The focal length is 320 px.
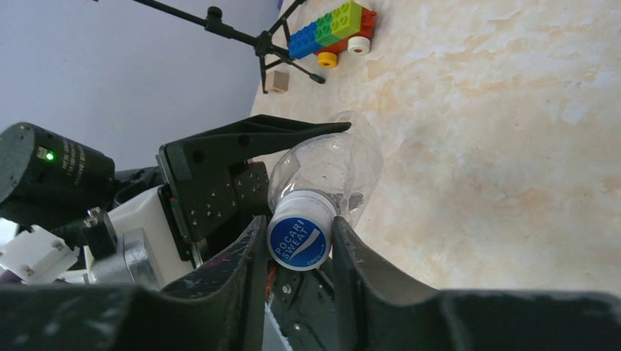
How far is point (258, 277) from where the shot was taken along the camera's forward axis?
3.22 inches

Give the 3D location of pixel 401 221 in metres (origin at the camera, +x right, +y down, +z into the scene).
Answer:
(0.096, 0.046, 0.334)

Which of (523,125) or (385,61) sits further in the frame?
(385,61)

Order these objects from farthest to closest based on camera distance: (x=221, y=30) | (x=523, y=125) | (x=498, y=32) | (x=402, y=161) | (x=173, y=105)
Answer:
1. (x=173, y=105)
2. (x=221, y=30)
3. (x=402, y=161)
4. (x=498, y=32)
5. (x=523, y=125)

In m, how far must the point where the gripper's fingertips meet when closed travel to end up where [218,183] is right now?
0.084

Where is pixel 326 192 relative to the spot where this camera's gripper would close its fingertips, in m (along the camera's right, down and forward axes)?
(0.012, -0.013, 0.014)

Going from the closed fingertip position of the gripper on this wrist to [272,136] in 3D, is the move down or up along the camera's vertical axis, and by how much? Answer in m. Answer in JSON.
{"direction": "up", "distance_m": 0.047}

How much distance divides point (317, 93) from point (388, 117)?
0.158 metres

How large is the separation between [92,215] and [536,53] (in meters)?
0.318

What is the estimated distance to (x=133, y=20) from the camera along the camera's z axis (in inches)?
22.02

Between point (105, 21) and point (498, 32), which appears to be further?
point (105, 21)

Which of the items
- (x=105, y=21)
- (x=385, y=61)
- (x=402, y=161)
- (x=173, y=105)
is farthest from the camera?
(x=173, y=105)

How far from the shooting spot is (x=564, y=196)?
22.3cm

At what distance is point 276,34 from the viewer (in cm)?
60.0

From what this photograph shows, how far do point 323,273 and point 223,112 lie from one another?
0.438m

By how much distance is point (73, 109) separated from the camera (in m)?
0.568

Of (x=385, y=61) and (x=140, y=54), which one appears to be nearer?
(x=385, y=61)

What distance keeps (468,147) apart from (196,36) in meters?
0.558

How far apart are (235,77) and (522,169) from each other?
59.2cm

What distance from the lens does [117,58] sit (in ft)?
1.870

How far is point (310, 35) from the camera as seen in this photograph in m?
0.426

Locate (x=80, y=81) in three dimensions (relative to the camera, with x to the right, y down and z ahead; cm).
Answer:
(-41.0, -17.1, 55.6)

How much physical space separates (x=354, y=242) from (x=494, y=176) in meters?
0.208

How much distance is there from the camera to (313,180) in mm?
171

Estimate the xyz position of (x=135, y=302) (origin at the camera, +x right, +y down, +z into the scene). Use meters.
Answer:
(-0.018, 0.013, 0.033)

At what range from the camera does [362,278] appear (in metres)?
0.078

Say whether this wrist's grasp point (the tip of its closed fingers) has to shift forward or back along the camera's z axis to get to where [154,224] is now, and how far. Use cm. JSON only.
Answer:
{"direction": "forward", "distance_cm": 3.0}
